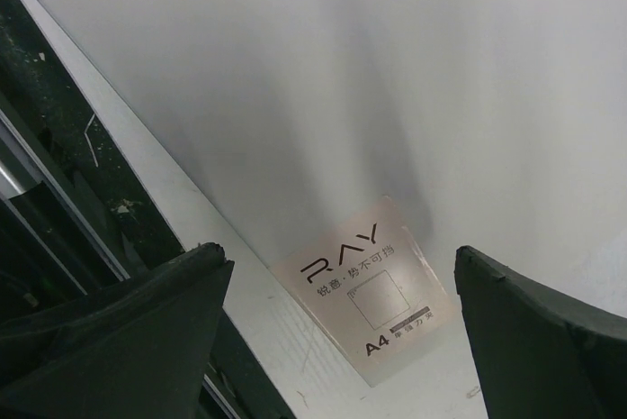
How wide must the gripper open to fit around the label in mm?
66
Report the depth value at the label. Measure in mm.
199
